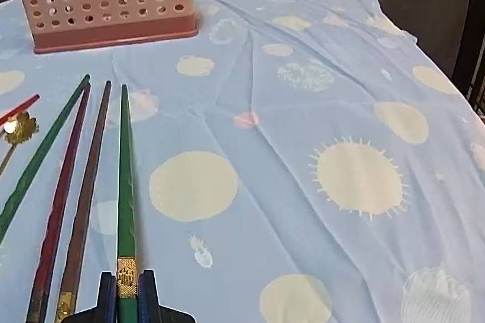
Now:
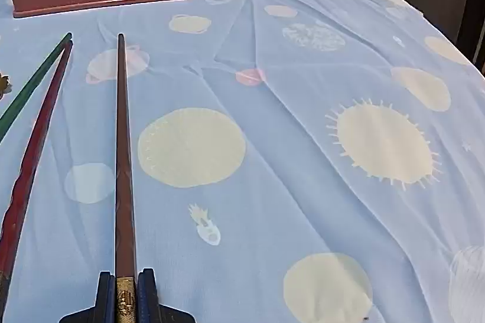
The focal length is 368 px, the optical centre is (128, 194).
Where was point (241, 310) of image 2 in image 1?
[226, 318]
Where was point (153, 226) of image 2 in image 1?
[161, 253]
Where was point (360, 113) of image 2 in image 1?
[339, 151]
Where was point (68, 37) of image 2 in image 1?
[86, 79]
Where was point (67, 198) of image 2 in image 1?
[92, 231]
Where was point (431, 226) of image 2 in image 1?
[392, 251]
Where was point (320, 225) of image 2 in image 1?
[293, 252]
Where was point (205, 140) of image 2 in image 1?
[204, 180]
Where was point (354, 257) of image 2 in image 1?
[320, 277]
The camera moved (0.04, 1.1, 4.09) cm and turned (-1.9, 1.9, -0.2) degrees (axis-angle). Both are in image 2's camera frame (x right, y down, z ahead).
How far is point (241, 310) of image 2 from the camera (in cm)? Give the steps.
In image 1: (226, 318)
Lens distortion: too large to triangulate
Depth by eye ≈ 11.6 cm
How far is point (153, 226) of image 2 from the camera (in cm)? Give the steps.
In image 1: (161, 253)
Lens distortion: small
Corrected for the turn = (161, 253) rotated by (1.9, -1.9, 0.2) degrees = (148, 241)
Shift in y = 241 − 226 = 15 px
Pixels from centre = 241 − 194 = 47 px
Depth = (focal length × move down − pixels from centre × move ahead) / shift = (368 × 1.1 − 47 × 4.09) / 15 = (404.8 − 192.23) / 15 = 212.57 / 15 = 14.2 cm
